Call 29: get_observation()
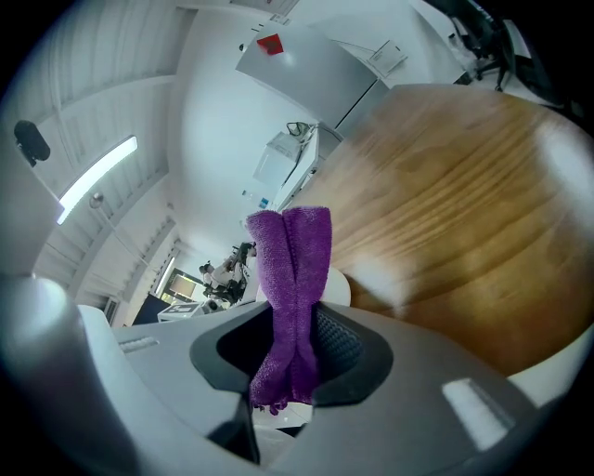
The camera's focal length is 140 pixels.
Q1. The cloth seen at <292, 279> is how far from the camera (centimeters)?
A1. 9.5 cm

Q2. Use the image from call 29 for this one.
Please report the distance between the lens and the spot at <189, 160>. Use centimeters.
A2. 188.6 cm

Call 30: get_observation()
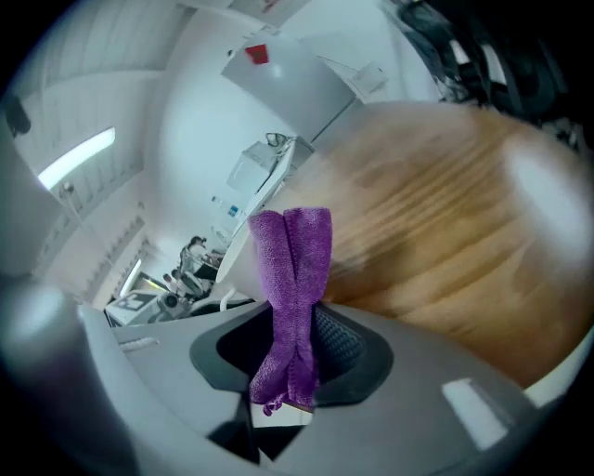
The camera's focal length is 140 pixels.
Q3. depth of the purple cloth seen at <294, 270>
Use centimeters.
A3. 9.6 cm

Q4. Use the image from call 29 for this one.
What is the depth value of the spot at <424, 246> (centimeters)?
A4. 11.0 cm

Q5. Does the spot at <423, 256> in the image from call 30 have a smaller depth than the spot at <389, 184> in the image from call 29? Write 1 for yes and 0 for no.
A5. 1

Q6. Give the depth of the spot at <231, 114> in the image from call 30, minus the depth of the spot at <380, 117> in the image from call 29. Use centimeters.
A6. 99.0 cm

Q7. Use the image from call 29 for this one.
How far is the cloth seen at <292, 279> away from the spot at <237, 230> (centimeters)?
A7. 326.7 cm

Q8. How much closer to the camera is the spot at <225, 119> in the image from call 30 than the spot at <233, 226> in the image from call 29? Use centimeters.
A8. 168.3 cm

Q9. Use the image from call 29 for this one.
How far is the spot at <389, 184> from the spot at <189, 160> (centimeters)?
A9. 285.9 cm

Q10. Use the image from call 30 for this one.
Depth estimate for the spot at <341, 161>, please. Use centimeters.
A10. 26.8 cm

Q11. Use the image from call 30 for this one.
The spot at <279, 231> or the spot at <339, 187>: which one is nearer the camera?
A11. The spot at <279, 231>

